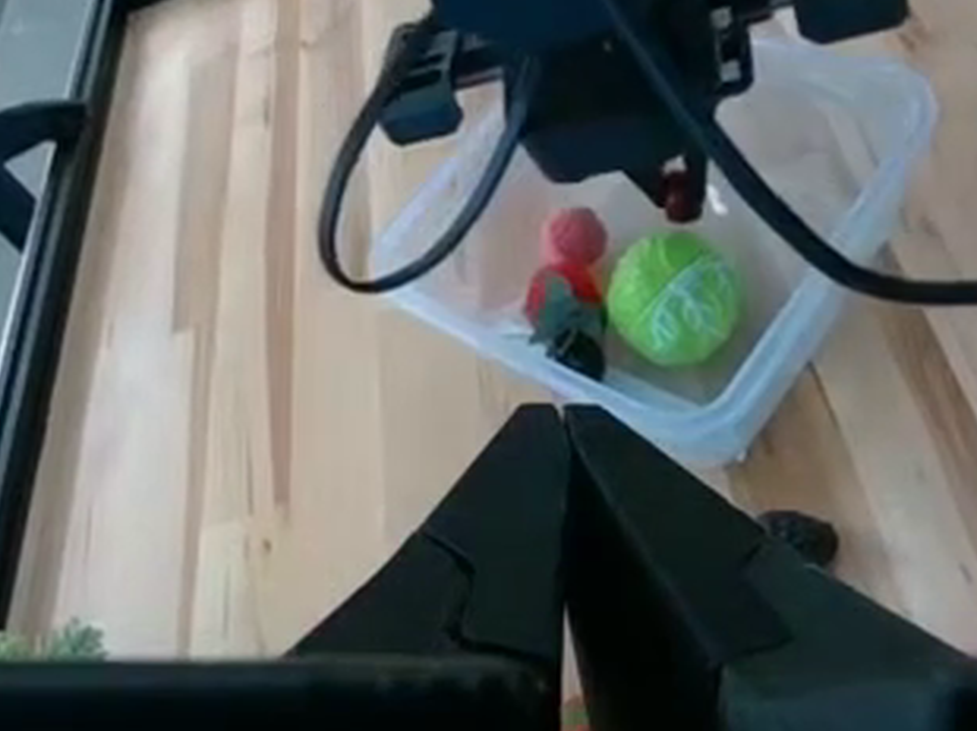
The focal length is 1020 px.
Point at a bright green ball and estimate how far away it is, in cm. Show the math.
Position in the image: (676, 288)
Endpoints: (626, 252), (719, 346)
Span in the image = sqrt((719 - 626)^2 + (346 - 252)^2) = 132 px
Actual span: about 5.1 cm
Distance from the camera = focal length * actual span / span in the image = 1020 * 5.1 / 132 = 39.4 cm
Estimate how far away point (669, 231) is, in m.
0.45
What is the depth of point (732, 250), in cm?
42.6
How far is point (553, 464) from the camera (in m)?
0.09
